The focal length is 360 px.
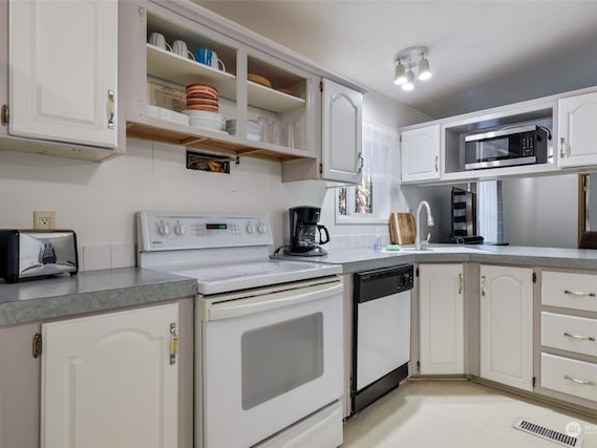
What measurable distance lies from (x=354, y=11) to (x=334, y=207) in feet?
4.35

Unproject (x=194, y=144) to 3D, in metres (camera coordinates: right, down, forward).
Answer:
(-0.54, -0.42, 1.87)

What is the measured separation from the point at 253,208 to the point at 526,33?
6.47 ft

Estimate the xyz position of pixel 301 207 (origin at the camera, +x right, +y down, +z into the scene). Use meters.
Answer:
(0.02, -0.11, 2.27)

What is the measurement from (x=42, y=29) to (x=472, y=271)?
255cm

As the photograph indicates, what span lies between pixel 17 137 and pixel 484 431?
7.96ft

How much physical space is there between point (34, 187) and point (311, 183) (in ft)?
5.30

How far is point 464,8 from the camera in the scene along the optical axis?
1.89 m

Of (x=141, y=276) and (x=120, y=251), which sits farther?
(x=120, y=251)

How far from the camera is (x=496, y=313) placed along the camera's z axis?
228cm

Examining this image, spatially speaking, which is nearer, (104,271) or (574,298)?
(104,271)

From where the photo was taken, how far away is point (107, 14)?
1317 mm

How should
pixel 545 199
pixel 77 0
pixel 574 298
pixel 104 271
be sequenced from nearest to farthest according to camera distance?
1. pixel 77 0
2. pixel 104 271
3. pixel 574 298
4. pixel 545 199

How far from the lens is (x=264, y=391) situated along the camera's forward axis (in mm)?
1443

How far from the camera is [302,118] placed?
2.21 m

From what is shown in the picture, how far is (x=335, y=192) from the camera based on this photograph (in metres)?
2.75

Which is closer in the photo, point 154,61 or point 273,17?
point 154,61

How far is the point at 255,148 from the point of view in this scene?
192cm

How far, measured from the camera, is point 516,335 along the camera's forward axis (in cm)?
219

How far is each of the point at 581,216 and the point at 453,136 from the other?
46.6 inches

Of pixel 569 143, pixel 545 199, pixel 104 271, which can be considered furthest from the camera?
pixel 545 199

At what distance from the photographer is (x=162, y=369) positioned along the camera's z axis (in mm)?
1211

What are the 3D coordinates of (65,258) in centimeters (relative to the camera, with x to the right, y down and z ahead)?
(-85, 13, 132)
